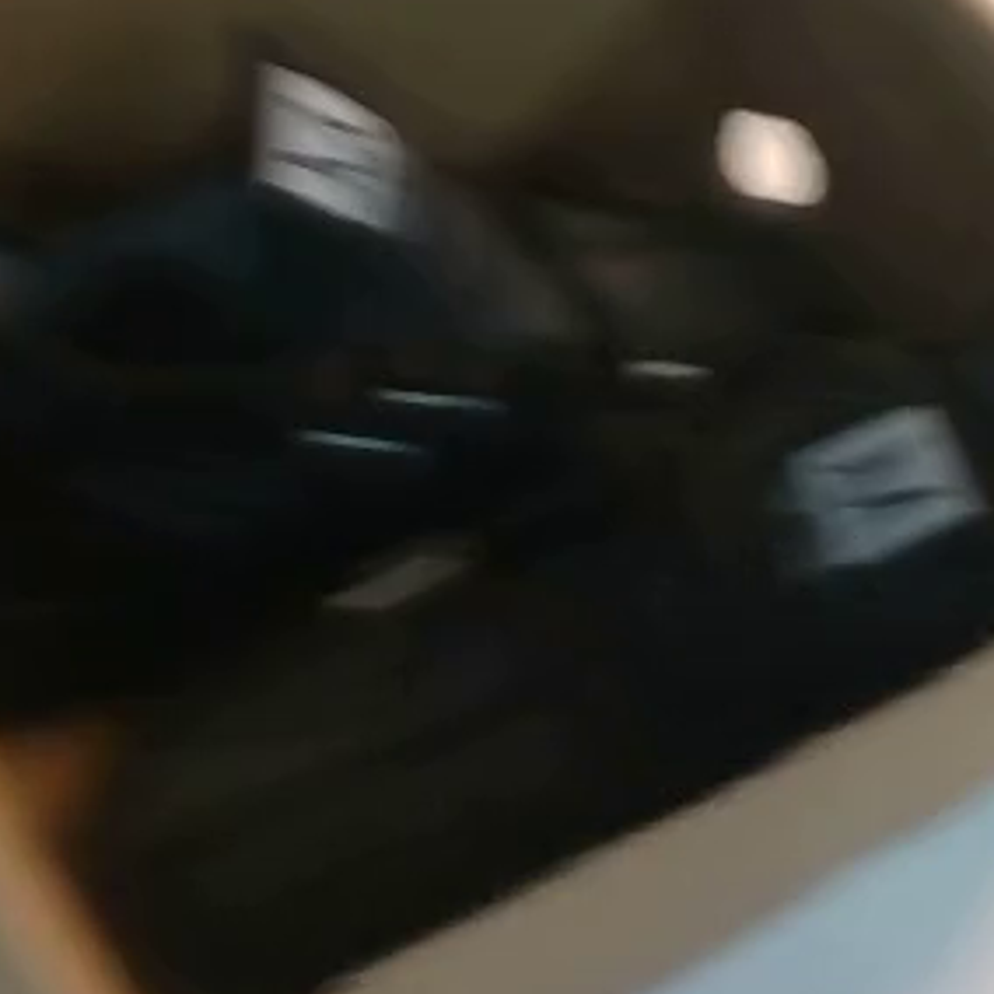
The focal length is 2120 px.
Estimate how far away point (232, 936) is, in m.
0.418
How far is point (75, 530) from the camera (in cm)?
42.9
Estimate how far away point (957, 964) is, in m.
0.499
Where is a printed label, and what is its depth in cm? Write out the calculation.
Pixel: (883, 484)
Edges: (805, 517), (961, 455)
Apparent span = sqrt((961 - 805)^2 + (517 - 455)^2) = 168 px
Real span ≈ 3.4 cm
Depth = focal length * real span / apparent span = 2120 * 3.4 / 168 = 42.9 cm
